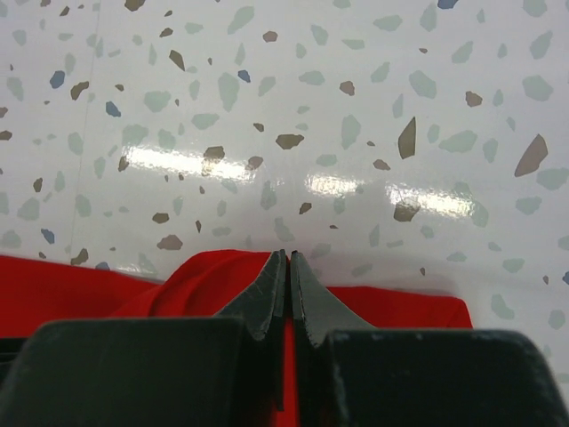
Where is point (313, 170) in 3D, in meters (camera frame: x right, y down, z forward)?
(0.015, -0.033, 0.239)

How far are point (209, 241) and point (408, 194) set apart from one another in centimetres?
14.3

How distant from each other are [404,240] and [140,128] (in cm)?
20.8

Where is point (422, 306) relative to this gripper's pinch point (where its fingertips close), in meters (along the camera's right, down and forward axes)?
(0.081, 0.035, 0.062)

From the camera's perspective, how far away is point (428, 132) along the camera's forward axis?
0.730ft

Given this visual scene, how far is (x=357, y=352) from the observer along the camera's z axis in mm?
32

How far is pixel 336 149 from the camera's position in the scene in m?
0.235

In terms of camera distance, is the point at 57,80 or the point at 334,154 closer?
the point at 334,154

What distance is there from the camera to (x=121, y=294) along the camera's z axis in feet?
0.869

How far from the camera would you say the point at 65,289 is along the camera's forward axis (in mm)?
275

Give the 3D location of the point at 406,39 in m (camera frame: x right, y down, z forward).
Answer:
(0.074, -0.115, 0.222)

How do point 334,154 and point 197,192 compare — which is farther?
point 197,192

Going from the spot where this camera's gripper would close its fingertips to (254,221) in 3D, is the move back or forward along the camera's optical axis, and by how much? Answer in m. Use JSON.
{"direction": "forward", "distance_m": 0.099}

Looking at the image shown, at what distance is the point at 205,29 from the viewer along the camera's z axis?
0.818ft

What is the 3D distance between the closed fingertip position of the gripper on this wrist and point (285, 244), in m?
0.096

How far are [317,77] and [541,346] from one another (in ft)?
0.733

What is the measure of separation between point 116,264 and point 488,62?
297 millimetres

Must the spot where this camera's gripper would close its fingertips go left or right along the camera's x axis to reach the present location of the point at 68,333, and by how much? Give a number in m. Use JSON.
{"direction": "left", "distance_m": 0.020}

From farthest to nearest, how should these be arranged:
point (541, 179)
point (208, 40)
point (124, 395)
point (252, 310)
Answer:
point (208, 40), point (541, 179), point (252, 310), point (124, 395)

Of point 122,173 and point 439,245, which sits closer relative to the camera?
point 439,245

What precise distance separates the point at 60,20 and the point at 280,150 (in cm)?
20.8

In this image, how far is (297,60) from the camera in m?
0.237

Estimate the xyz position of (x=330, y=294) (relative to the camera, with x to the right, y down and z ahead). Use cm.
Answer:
(1.1, 2.1, 9.8)

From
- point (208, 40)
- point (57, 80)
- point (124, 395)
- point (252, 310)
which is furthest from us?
point (57, 80)

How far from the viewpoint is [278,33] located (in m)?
0.239

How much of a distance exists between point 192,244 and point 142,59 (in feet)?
0.472

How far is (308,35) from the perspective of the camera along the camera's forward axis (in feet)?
0.770
